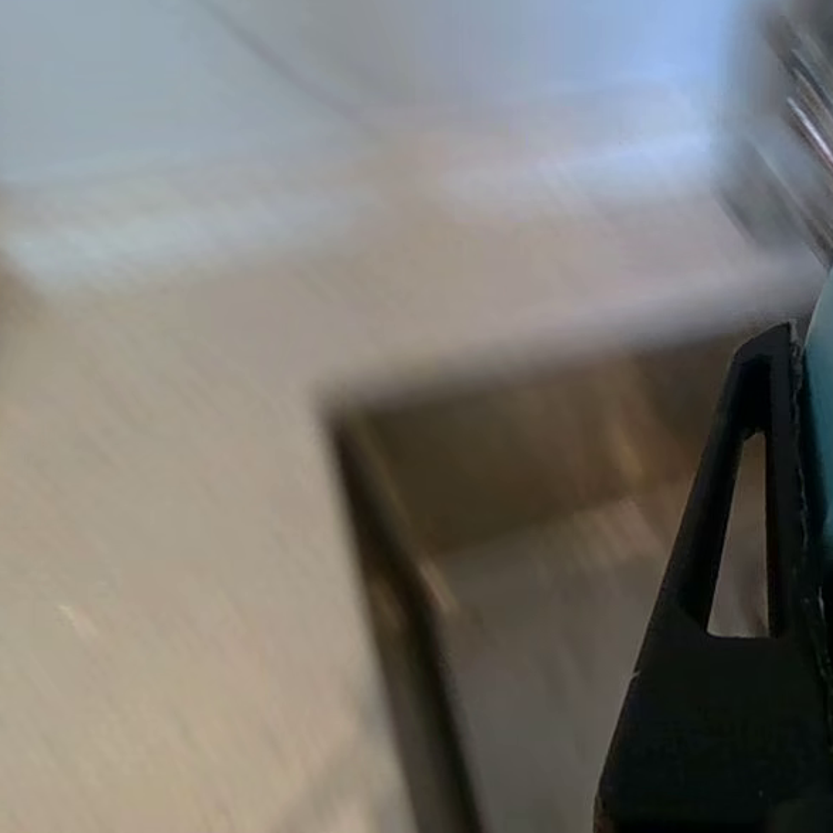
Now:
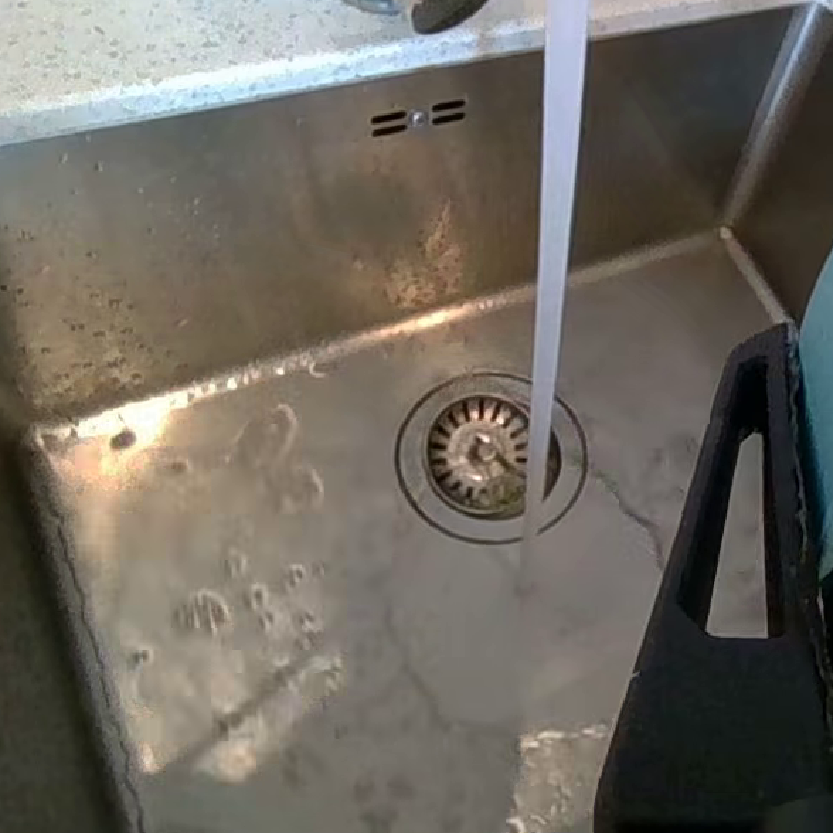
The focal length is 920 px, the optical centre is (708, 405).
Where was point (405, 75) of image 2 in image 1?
[791, 290]
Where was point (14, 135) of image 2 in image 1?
[502, 353]
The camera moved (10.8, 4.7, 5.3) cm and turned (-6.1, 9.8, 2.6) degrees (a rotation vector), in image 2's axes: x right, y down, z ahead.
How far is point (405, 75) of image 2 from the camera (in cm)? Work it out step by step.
Match in image 1: (791, 290)
Lens distortion: small
With the camera's turn undone = (791, 290) rotated by (6.1, -9.8, -2.6) degrees = (626, 189)
Shift in x = 626 - 405 = 221 px
Pixels from centre = 626 - 708 = -82 px
Depth = (focal length · move right - pixels from centre · move ahead) / shift = (920 · 10.8 - (-82) · 5.3) / 221 = (9936 - (-434.6)) / 221 = 10370.6 / 221 = 46.9 cm
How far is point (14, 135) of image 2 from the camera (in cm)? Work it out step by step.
Match in image 1: (502, 353)
Lens distortion: small
With the camera's turn undone = (502, 353) rotated by (6.1, -9.8, -2.6) degrees = (320, 262)
Shift in x = 320 - 14 = 306 px
Pixels from centre = 320 - 708 = -388 px
Depth = (focal length · move right - pixels from centre · move ahead) / shift = (920 · 10.8 - (-388) · 5.3) / 306 = (9936 - (-2056.4)) / 306 = 11992.4 / 306 = 39.2 cm
